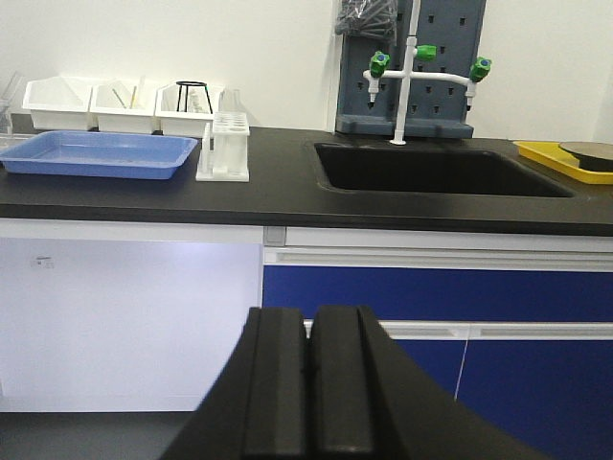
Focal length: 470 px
depth at the spot at pixel (454, 34): 138cm
depth at the spot at pixel (558, 212): 85cm
nearest to cam (the spot at pixel (546, 84)|the spot at pixel (121, 345)): the spot at pixel (121, 345)
camera-to-spot at pixel (468, 242) distance: 81cm
the spot at pixel (393, 208) depth value: 81cm
the spot at pixel (350, 242) depth: 79cm
distance from the spot at pixel (393, 208) to the spot at pixel (350, 242): 10cm
true distance the spot at pixel (546, 84) to the spot at pixel (121, 345): 147cm
